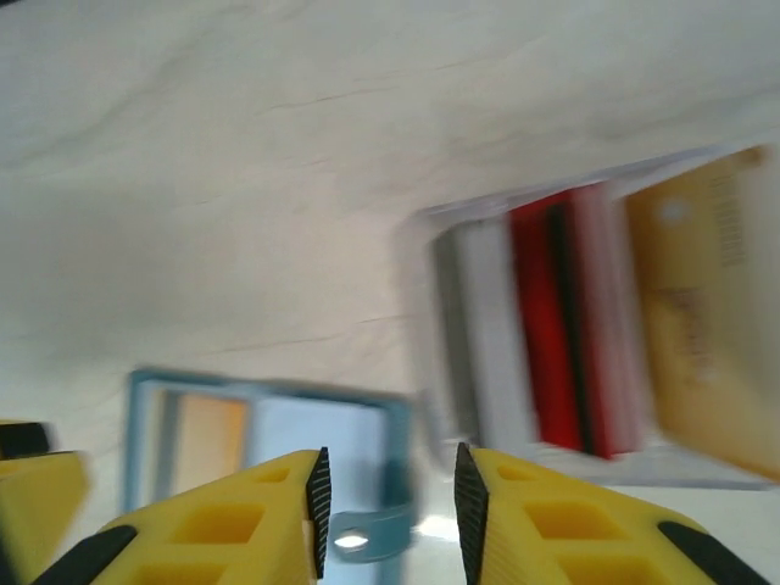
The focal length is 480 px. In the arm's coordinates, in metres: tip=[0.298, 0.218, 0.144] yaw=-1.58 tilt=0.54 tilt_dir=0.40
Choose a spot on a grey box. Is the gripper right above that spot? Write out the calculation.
Grey box: pixel (469, 317)
Going straight down, the gripper lands at: (458, 378)
Error right in the picture ≈ 0.006 m
Error up in the picture ≈ 0.028 m
Picture right, in the arm's axes = (cos(yaw), sin(yaw)) = (cos(-1.58), sin(-1.58)) = (-0.009, -1.000)
Picture up, in the arm's axes = (-sin(yaw), cos(yaw)) = (1.000, -0.009)
Move = error right * picture right + error up * picture up = 0.006 * (-0.009, -1.000) + 0.028 * (1.000, -0.009) = (0.028, -0.006) m
Target = tip + move = (0.298, 0.218) + (0.028, -0.006) = (0.326, 0.212) m
Distance to move = sqrt(0.028^2 + (-0.006)^2) = 0.029 m
Lined up (within 0.02 m)? 0.029 >= 0.02, so no
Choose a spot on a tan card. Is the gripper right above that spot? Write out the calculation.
Tan card: pixel (701, 306)
Going straight down, the gripper lands at: (458, 378)
Error right in the picture ≈ 0.079 m
Error up in the picture ≈ 0.032 m
Picture right, in the arm's axes = (cos(yaw), sin(yaw)) = (cos(-1.58), sin(-1.58)) = (-0.009, -1.000)
Picture up, in the arm's axes = (-sin(yaw), cos(yaw)) = (1.000, -0.009)
Move = error right * picture right + error up * picture up = 0.079 * (-0.009, -1.000) + 0.032 * (1.000, -0.009) = (0.031, -0.079) m
Target = tip + move = (0.298, 0.218) + (0.031, -0.079) = (0.329, 0.139) m
Distance to move = sqrt(0.031^2 + (-0.079)^2) = 0.085 m
Lined up (within 0.02 m)? 0.085 >= 0.02, so no
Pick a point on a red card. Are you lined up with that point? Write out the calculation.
Red card: pixel (549, 330)
Going straight down, the gripper lands at: (458, 378)
Error right in the picture ≈ 0.037 m
Error up in the picture ≈ 0.023 m
Picture right, in the arm's axes = (cos(yaw), sin(yaw)) = (cos(-1.58), sin(-1.58)) = (-0.009, -1.000)
Picture up, in the arm's axes = (-sin(yaw), cos(yaw)) = (1.000, -0.009)
Move = error right * picture right + error up * picture up = 0.037 * (-0.009, -1.000) + 0.023 * (1.000, -0.009) = (0.023, -0.037) m
Target = tip + move = (0.298, 0.218) + (0.023, -0.037) = (0.321, 0.181) m
Distance to move = sqrt(0.023^2 + (-0.037)^2) = 0.044 m
Lined up (within 0.02 m)? 0.044 >= 0.02, so no
